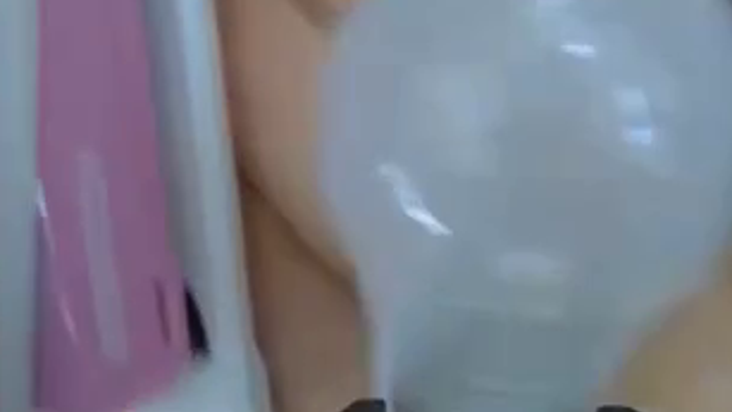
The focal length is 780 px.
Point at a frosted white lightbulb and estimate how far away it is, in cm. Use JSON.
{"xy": [549, 184], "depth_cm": 11.3}
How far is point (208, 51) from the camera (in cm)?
13.3
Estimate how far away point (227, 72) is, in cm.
14.6
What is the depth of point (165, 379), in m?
0.125
